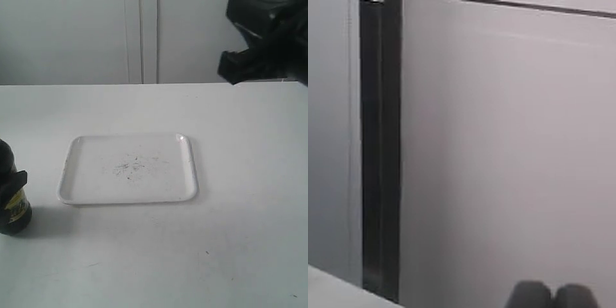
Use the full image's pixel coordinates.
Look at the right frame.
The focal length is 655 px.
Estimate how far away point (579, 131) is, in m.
1.157
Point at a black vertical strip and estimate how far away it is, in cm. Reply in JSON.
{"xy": [380, 79], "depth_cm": 135.3}
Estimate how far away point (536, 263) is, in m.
1.265
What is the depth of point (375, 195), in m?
1.413
